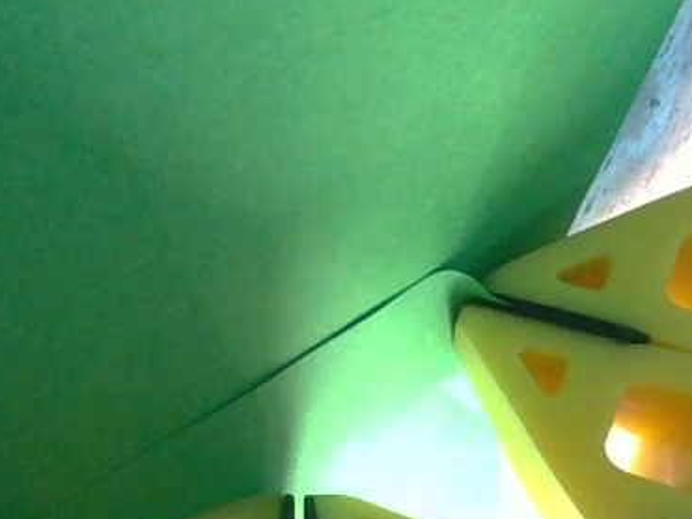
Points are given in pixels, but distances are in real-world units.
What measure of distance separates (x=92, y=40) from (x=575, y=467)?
0.217ft

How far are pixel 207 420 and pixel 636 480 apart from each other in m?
0.046

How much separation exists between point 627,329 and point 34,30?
0.233 ft

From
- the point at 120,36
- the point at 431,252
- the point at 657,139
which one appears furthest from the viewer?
the point at 657,139

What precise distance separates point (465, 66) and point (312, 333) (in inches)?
1.27

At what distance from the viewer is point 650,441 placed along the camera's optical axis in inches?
3.48

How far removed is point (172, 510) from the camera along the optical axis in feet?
0.252

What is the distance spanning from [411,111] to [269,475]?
46mm

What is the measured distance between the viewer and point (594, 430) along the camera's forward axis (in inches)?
3.25

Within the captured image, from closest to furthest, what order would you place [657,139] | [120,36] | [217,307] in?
[120,36]
[217,307]
[657,139]

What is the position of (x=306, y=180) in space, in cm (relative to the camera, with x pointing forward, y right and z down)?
(6.7, -0.4, -0.7)

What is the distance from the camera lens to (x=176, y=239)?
0.194 feet

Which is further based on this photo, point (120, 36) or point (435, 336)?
point (435, 336)

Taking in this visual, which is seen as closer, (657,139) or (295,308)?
(295,308)

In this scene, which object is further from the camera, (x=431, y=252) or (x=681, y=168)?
(x=681, y=168)

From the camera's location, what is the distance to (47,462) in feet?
0.200

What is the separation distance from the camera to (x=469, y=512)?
14.7 centimetres

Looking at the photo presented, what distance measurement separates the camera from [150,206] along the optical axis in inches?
2.19

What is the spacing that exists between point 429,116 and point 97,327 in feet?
0.129

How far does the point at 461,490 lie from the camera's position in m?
0.138

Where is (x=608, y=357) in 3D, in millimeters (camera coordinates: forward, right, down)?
(86, 30, 11)

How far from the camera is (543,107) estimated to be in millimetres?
91

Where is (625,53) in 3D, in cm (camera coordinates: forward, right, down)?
(9.9, 3.7, -2.7)
